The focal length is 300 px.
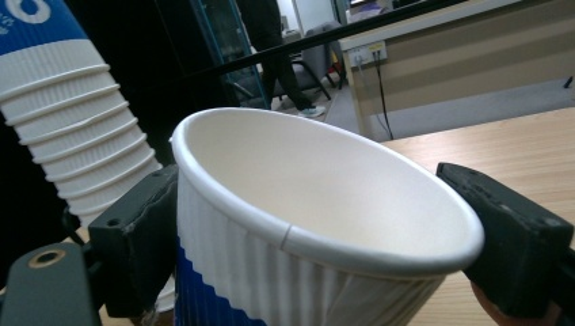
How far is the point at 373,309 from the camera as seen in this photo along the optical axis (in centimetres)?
5.6

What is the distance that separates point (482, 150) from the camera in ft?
1.201

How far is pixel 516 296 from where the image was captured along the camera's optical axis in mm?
65

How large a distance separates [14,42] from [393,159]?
0.765 feet

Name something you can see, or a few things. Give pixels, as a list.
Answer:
- cup (319, 231)

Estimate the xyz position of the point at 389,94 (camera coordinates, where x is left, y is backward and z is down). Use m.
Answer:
(-0.510, -1.452, -0.336)

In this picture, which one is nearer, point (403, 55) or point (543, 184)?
point (543, 184)

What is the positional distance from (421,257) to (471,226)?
0.079ft

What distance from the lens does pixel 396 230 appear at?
96 millimetres

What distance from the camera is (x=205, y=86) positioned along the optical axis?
1.429 metres

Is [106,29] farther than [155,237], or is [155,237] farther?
[106,29]

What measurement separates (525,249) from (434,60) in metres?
1.498

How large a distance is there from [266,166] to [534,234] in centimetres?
8.5

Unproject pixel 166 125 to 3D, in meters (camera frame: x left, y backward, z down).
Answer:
(0.578, -1.411, -0.177)

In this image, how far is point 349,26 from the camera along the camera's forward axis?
100.5 cm

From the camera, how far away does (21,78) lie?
186 millimetres

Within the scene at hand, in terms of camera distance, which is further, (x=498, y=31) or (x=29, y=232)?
(x=498, y=31)

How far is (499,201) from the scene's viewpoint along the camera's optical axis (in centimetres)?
7.2
